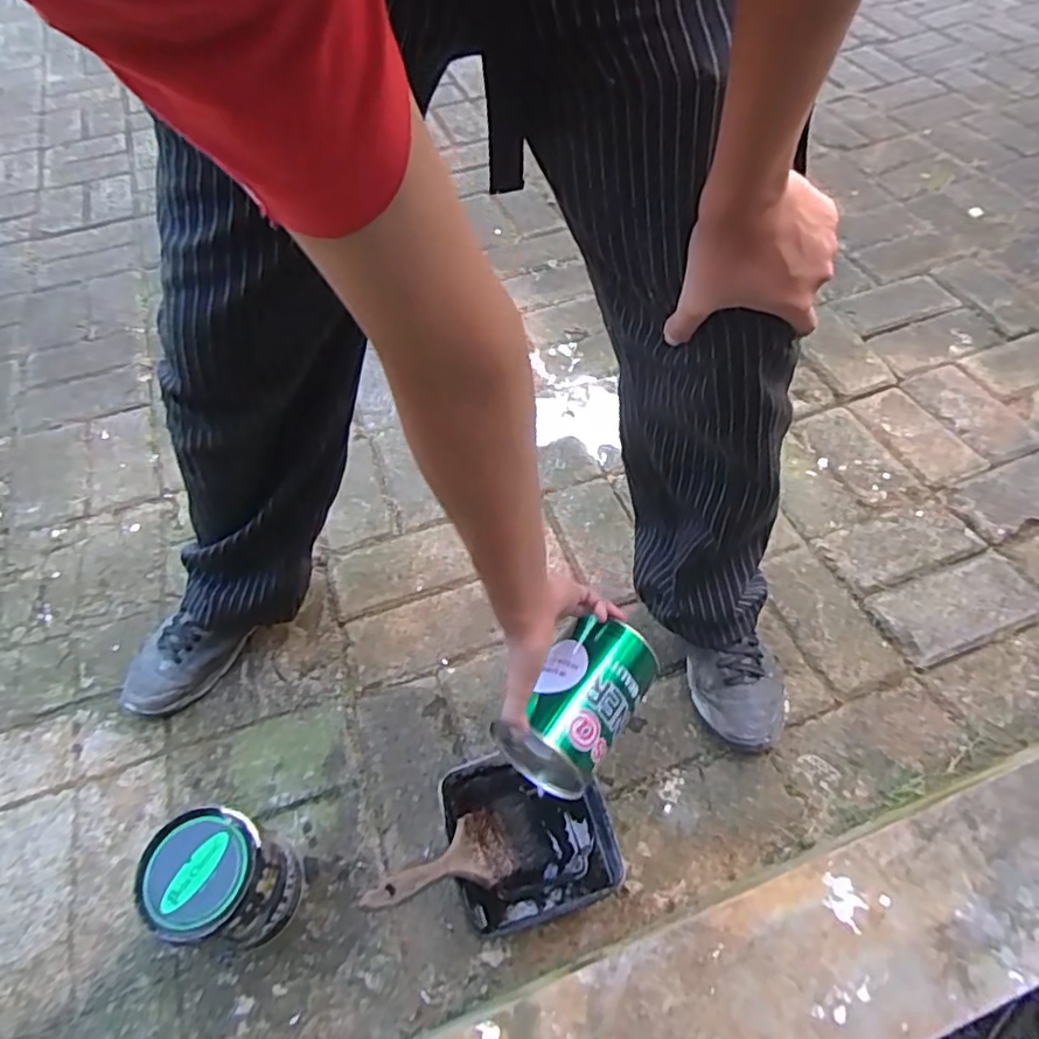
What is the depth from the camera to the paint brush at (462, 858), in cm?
64.2
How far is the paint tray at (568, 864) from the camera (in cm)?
70.6
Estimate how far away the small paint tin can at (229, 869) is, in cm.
64.8
